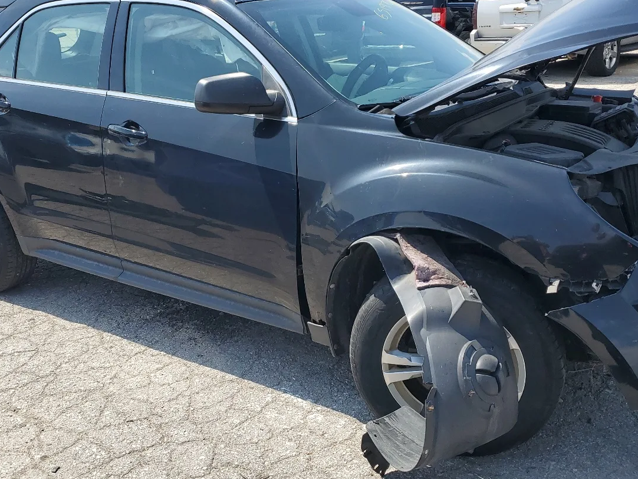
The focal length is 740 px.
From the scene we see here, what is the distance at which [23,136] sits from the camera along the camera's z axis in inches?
160

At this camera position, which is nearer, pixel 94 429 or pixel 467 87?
pixel 467 87

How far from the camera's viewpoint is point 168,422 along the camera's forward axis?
3.31 m

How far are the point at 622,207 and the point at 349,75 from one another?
132 centimetres

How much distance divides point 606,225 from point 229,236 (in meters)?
1.63

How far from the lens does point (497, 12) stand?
12.2 metres

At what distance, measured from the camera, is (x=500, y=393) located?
253 centimetres

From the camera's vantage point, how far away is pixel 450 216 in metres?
2.72

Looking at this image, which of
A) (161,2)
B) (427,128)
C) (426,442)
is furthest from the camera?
(161,2)

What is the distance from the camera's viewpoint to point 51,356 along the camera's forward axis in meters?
3.98

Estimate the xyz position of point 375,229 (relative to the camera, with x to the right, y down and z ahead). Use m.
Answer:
(0.22, -0.04, 2.89)

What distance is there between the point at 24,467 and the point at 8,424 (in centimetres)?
38

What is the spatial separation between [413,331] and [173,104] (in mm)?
1699

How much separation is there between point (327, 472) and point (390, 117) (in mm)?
1446

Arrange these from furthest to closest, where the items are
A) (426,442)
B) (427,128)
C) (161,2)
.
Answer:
1. (161,2)
2. (427,128)
3. (426,442)

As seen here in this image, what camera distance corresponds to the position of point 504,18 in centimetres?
1211

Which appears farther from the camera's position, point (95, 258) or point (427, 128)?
point (95, 258)

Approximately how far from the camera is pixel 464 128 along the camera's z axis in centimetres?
299

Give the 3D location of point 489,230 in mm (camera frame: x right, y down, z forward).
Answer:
(610, -33, 2661)

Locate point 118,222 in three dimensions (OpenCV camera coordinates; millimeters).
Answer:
(-1037, -90, 3816)

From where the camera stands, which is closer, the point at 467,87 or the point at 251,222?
the point at 467,87

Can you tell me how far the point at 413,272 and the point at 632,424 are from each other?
1236mm

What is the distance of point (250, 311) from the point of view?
348 cm
